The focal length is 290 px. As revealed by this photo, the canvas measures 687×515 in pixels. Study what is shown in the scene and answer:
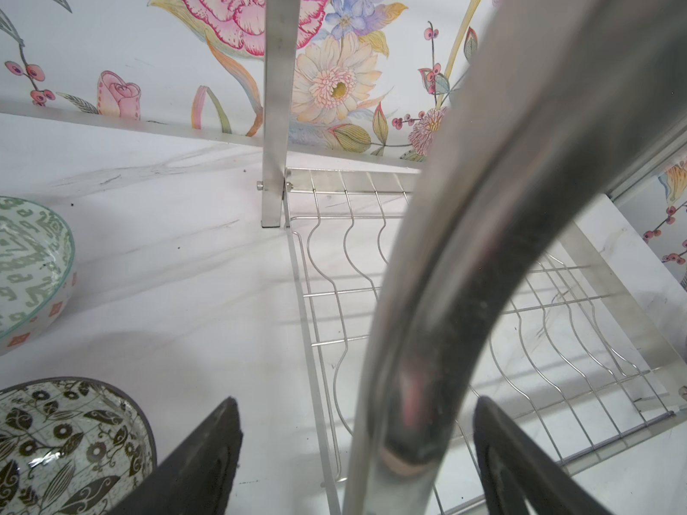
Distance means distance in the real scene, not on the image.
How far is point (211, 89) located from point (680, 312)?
0.75m

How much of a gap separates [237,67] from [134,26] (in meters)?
0.11

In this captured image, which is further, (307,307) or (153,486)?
(307,307)

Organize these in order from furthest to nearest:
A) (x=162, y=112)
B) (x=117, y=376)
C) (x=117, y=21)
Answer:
1. (x=162, y=112)
2. (x=117, y=21)
3. (x=117, y=376)

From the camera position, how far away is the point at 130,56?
13.77 inches

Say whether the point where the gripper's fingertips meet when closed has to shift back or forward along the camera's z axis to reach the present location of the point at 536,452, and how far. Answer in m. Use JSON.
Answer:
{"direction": "back", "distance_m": 0.027}

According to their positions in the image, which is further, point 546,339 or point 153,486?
point 546,339

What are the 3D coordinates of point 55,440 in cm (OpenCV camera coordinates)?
(-17.5, 10.5, 18.9)

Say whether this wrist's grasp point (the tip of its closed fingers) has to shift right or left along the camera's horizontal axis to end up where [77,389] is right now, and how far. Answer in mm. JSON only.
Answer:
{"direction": "left", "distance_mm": 156}

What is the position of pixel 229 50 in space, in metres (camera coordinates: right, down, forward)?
(-0.139, -0.237, 0.357)

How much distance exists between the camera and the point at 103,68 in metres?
0.36

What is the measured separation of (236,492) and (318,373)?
0.304 feet

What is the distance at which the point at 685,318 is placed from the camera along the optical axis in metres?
0.42

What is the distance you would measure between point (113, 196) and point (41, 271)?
3.85 inches

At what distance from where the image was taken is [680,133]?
0.50 metres

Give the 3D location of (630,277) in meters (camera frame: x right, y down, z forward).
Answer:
(0.461, 0.031, 0.439)

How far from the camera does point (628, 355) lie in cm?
35.1

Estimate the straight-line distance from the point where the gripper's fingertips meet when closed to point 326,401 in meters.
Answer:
0.17

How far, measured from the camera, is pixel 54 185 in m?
0.30

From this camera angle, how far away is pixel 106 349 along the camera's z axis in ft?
0.77

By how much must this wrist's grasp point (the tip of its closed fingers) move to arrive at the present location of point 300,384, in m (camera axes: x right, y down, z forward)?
(-0.040, 0.053, 0.157)

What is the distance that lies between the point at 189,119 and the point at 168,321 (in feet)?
0.94

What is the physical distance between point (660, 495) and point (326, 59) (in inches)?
22.58

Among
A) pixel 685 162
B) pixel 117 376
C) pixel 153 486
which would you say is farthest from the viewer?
pixel 685 162

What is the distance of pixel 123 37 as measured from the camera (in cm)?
33.6

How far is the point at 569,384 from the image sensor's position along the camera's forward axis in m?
0.31

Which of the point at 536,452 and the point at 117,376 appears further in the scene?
the point at 117,376
